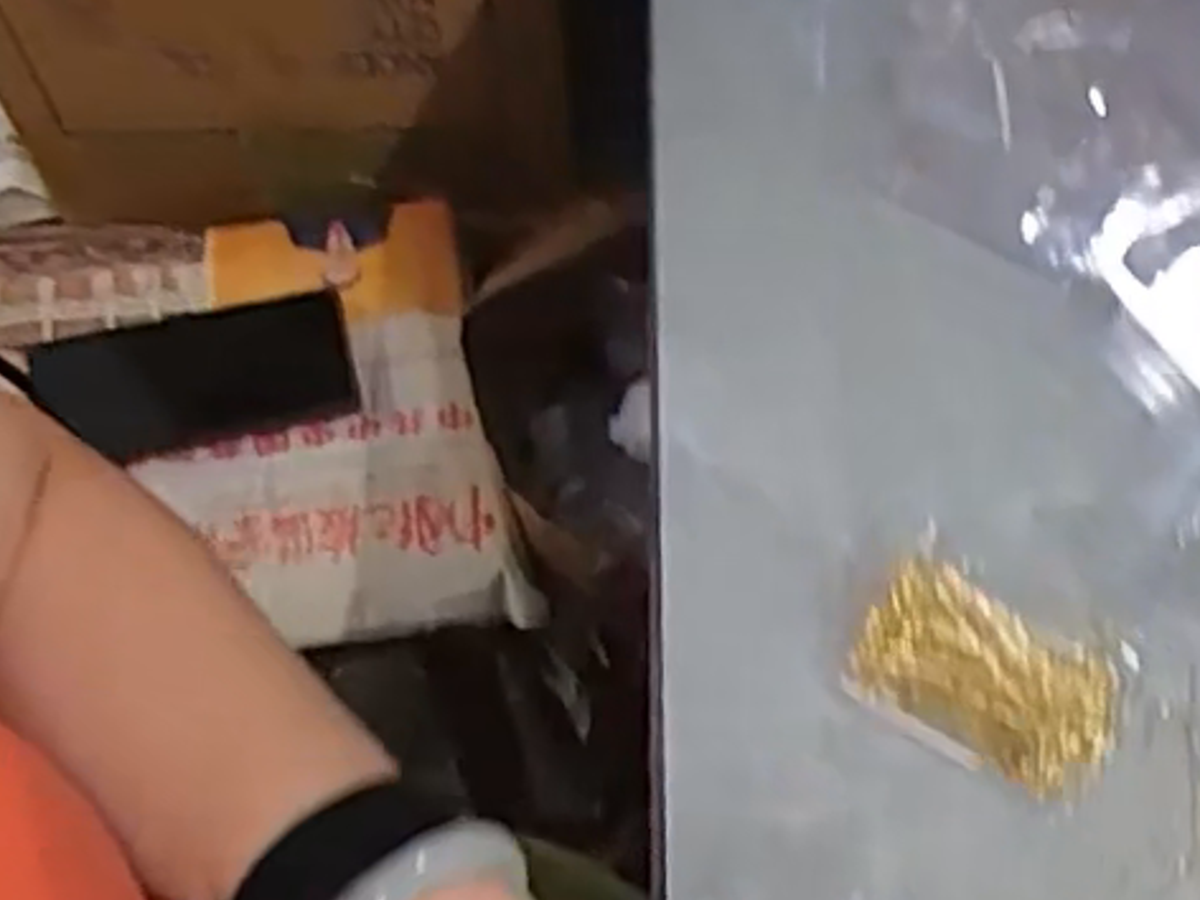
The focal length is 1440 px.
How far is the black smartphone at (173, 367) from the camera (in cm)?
74.3
